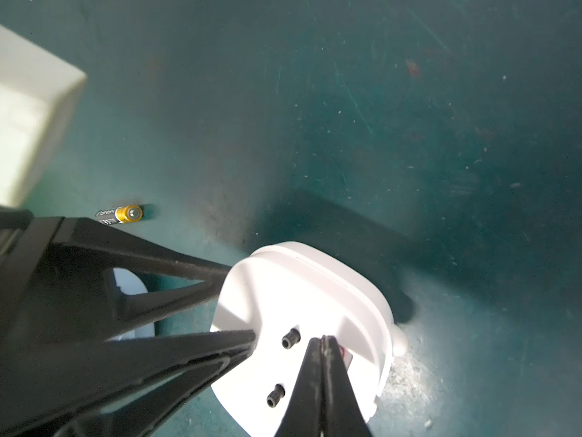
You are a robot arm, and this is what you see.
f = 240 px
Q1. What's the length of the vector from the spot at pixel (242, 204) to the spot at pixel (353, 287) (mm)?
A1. 100 mm

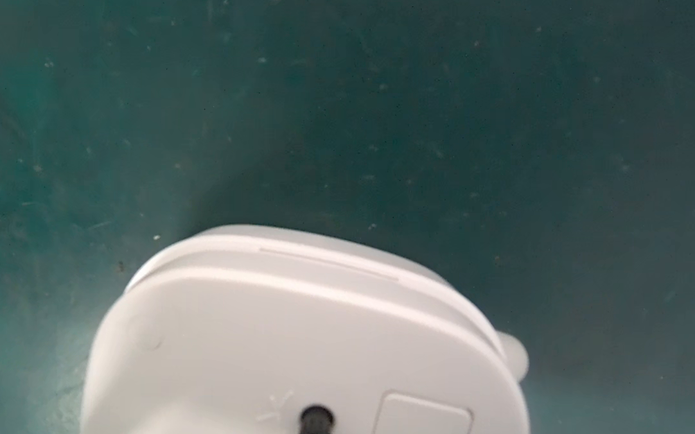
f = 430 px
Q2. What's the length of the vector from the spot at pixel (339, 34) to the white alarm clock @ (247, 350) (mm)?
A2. 77 mm

